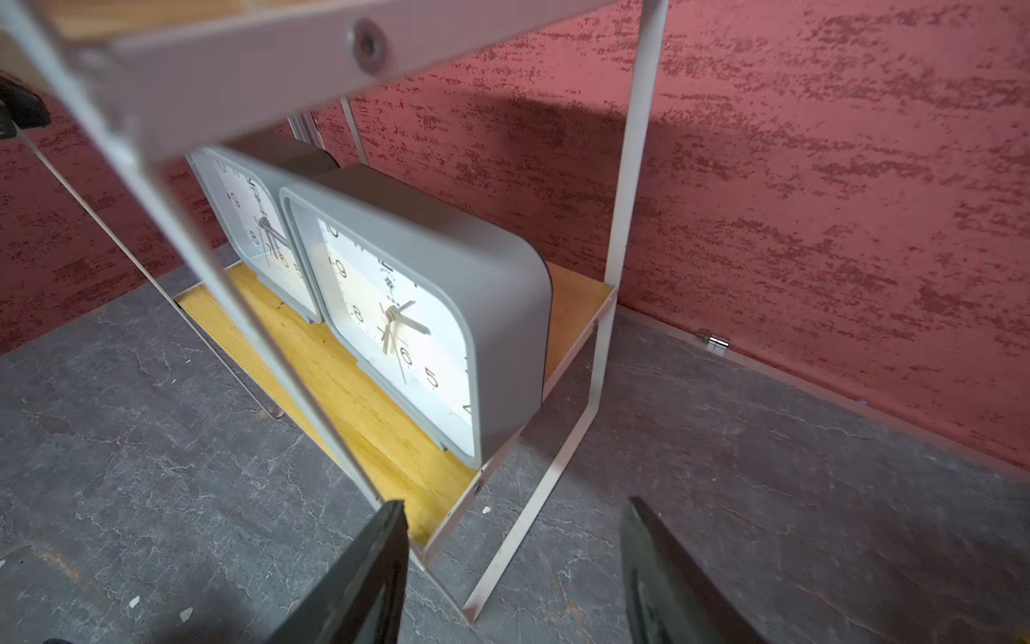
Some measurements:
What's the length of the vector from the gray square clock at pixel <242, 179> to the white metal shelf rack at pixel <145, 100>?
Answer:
23.3 cm
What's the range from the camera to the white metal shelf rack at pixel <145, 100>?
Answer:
4.7 cm
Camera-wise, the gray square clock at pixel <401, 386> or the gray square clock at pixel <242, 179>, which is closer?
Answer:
the gray square clock at pixel <401, 386>
